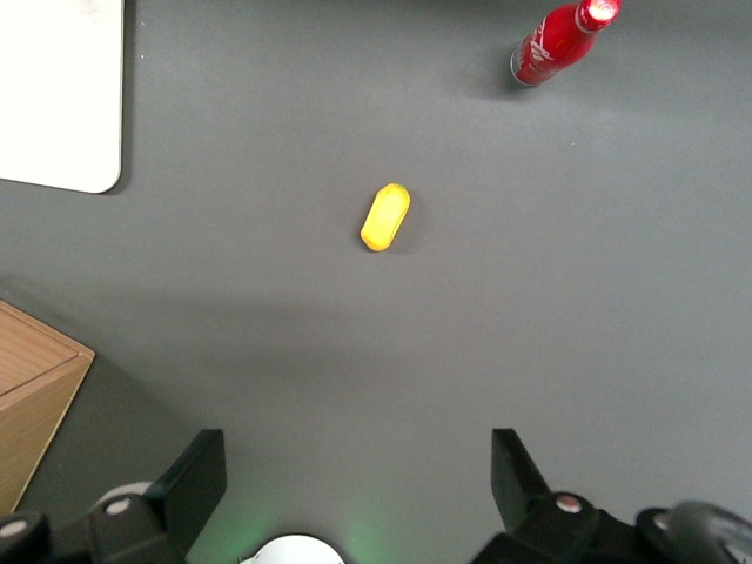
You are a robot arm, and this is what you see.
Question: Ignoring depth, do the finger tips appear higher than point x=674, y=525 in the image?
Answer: yes

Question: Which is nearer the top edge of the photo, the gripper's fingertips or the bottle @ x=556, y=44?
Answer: the bottle @ x=556, y=44

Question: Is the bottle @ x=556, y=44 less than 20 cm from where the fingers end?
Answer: no

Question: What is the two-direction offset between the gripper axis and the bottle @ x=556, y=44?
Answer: right: 16.7 cm, up: 23.6 cm

